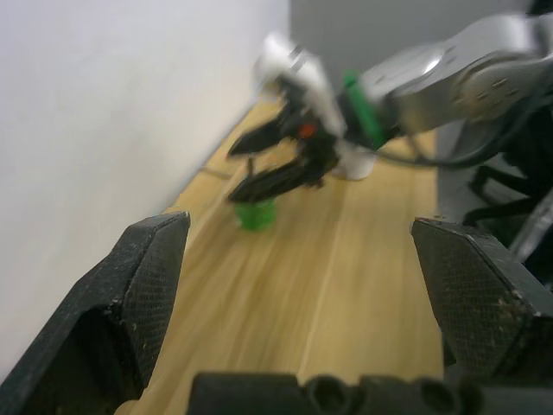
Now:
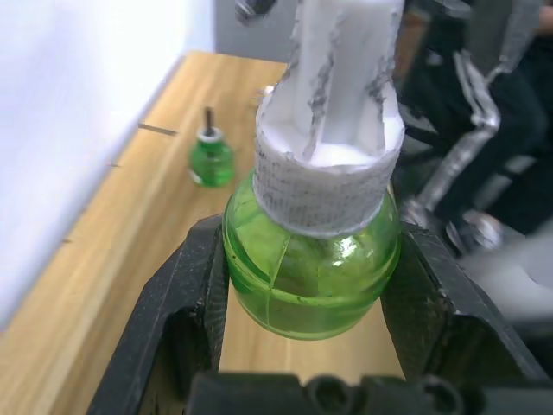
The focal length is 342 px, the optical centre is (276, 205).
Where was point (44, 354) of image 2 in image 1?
hidden
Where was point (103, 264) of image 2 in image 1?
hidden
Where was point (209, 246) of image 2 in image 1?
on the gripper
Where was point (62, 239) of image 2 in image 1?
hidden
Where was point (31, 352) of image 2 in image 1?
hidden
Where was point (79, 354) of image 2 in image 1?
hidden
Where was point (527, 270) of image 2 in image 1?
out of view
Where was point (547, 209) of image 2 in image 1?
out of view
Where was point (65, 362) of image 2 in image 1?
hidden
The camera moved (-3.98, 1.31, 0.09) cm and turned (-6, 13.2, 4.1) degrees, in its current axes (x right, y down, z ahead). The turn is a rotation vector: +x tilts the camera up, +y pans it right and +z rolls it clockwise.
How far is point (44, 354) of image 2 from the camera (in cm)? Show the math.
Same point in image 1: hidden, so can't triangulate
Estimated depth ≈ 21.8 cm
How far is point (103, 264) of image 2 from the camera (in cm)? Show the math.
Same point in image 1: hidden, so can't triangulate
Estimated depth ≈ 26.4 cm
